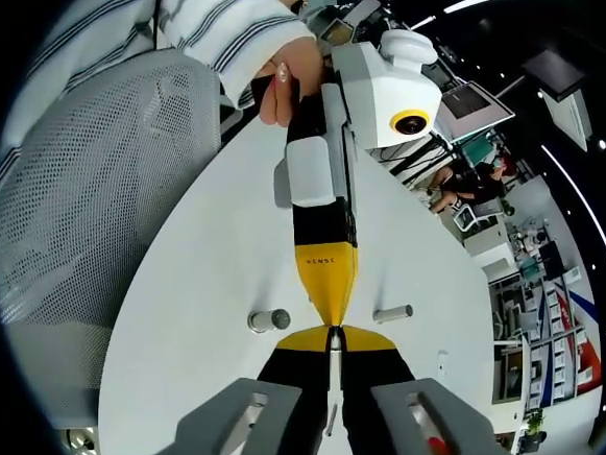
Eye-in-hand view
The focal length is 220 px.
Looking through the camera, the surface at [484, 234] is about 264 centimeters away.
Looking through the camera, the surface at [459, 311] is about 50 centimeters away.
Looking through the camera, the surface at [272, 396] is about 5 centimeters away.
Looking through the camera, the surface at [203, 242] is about 24 centimeters away.
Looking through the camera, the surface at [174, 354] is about 17 centimeters away.
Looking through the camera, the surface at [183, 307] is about 20 centimeters away.
